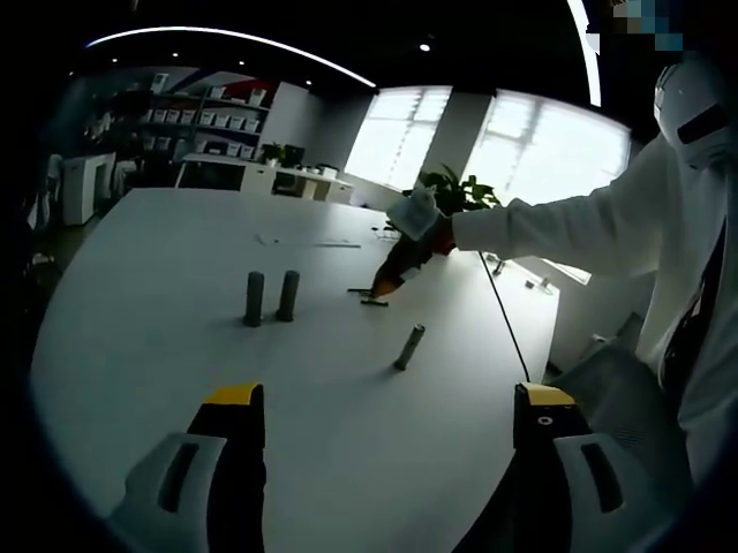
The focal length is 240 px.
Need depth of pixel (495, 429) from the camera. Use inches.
about 9.4 in

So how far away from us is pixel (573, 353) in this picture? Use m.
about 1.826 m

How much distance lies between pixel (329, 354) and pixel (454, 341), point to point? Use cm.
about 22.5 cm

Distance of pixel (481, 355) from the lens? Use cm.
about 38.6 cm

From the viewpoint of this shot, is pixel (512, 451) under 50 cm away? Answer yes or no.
yes

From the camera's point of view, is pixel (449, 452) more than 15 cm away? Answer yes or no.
yes

